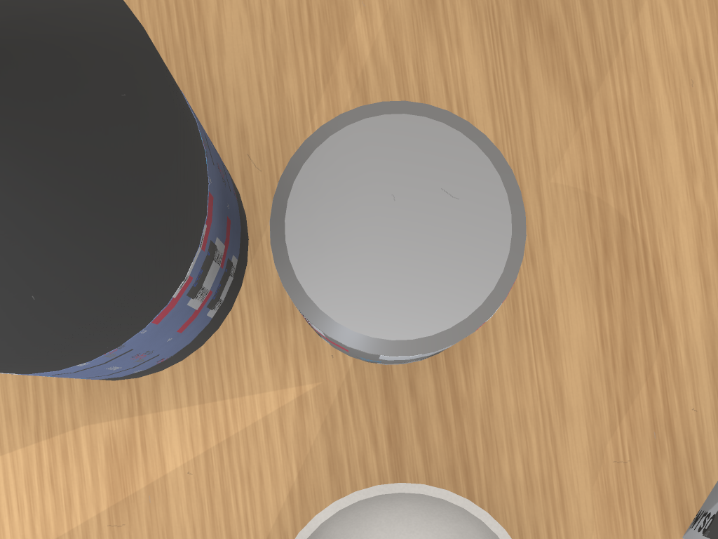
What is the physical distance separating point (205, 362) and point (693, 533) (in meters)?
0.162

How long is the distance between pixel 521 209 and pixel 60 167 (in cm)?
17.2

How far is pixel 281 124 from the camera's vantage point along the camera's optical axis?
0.596 m

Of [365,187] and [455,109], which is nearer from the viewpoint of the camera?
[365,187]

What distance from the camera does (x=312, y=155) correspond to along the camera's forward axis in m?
0.473

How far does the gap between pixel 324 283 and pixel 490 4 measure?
0.165 metres

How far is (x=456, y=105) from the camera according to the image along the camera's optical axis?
597 mm

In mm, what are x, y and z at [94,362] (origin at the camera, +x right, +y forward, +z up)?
(-63, 443, -22)

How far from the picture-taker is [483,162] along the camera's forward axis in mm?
472

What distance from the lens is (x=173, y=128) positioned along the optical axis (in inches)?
14.23

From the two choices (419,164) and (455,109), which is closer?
(419,164)

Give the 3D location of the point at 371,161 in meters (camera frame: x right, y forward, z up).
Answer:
(0.003, 0.473, 0.028)

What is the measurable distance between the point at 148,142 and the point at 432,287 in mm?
134

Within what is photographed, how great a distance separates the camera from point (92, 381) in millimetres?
591

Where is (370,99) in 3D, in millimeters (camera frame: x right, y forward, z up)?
(4, 597, 55)

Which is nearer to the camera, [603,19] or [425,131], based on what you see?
[425,131]

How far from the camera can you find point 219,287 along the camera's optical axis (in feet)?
1.722

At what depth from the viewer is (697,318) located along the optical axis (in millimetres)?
592

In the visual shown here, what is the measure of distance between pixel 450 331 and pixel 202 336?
0.122 m

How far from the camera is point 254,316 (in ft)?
1.942
